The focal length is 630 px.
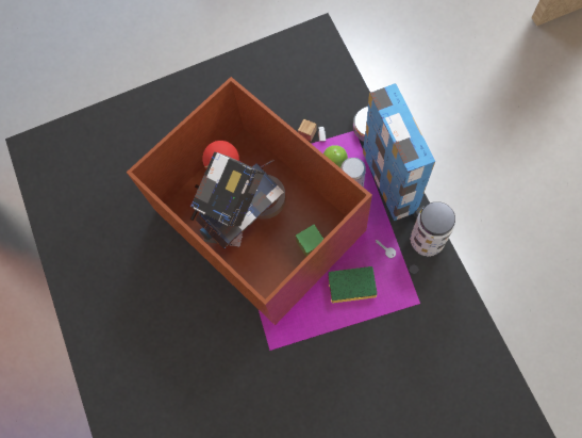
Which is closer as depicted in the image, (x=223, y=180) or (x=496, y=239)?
(x=223, y=180)

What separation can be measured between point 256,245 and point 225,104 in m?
0.32

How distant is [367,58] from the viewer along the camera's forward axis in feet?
7.76

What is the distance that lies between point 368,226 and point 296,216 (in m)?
0.17

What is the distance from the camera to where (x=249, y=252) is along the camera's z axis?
144.2 centimetres

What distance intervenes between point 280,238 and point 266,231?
3.6 cm

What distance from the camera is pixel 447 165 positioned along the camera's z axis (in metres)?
2.20

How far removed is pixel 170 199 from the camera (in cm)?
149.8

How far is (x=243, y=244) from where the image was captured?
4.754 ft

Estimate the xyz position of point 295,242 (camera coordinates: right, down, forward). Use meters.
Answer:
(0.010, 0.054, 1.443)

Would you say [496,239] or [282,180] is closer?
[282,180]

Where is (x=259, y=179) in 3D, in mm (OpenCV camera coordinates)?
(-65, -80, 1287)

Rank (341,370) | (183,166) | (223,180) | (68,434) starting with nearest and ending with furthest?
(223,180)
(341,370)
(183,166)
(68,434)

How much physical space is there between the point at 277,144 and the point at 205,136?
6.38 inches

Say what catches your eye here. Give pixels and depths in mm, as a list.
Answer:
- jar (432, 228): 1280 mm
- box (227, 190): 1246 mm
- cube (309, 240): 1391 mm

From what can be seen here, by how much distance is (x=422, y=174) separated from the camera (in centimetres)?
123.1

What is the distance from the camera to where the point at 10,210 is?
7.366 feet

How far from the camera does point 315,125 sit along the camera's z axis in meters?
1.51
